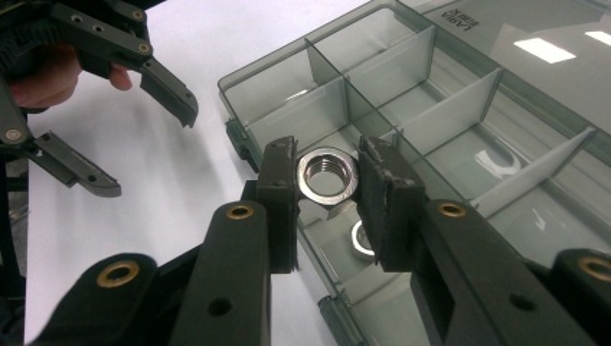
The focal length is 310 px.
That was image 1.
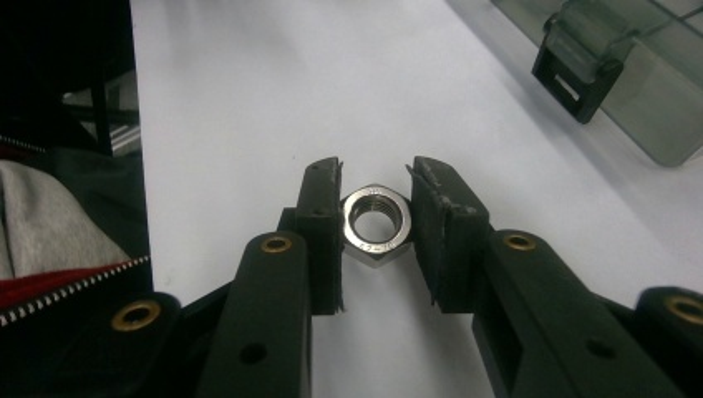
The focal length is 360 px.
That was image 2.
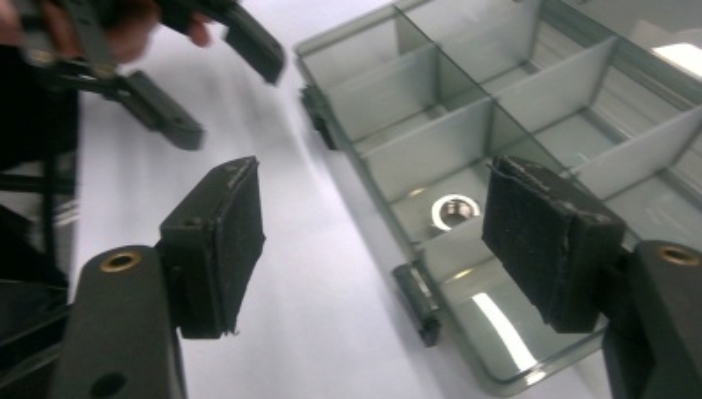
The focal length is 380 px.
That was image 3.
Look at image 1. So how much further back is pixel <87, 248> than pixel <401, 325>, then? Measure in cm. The difference in camera distance, pixel <87, 248> minus pixel <401, 325>, is 6.0 cm.
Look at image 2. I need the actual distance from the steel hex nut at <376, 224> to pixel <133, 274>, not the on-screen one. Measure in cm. The direct distance between the steel hex nut at <376, 224> and pixel <133, 274> works out to 11.4 cm.
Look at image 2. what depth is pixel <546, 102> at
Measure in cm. The z-distance from the camera to pixel <546, 102> is 12.8 cm.
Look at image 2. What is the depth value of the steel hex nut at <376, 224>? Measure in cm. Seen from the camera, the steel hex nut at <376, 224> lies at a depth of 11.7 cm.
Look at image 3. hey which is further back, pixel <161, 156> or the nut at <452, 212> Depth comparison of pixel <161, 156> and the nut at <452, 212>: the farther is pixel <161, 156>.
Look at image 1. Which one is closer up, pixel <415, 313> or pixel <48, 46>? Between pixel <415, 313> and pixel <48, 46>, the one closer to the camera is pixel <415, 313>.
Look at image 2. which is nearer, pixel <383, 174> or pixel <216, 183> Of pixel <383, 174> and pixel <216, 183>, the shallower in depth is pixel <383, 174>.
